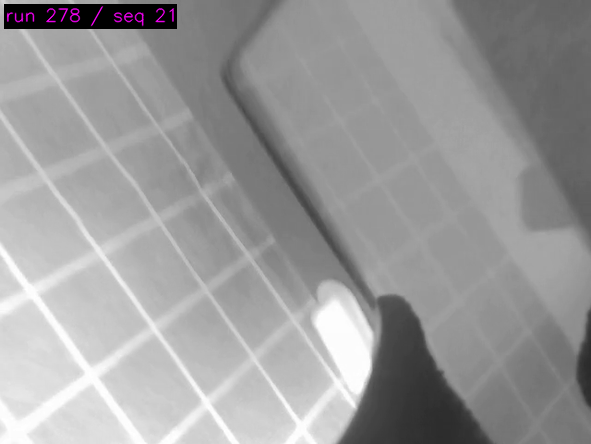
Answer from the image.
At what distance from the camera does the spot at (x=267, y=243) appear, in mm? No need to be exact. 377mm
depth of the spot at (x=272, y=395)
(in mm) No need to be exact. 332mm
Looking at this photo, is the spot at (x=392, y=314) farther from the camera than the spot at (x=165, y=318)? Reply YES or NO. NO
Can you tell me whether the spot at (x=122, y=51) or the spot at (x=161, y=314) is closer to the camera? the spot at (x=161, y=314)
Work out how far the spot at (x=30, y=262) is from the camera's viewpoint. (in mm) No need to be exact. 284mm
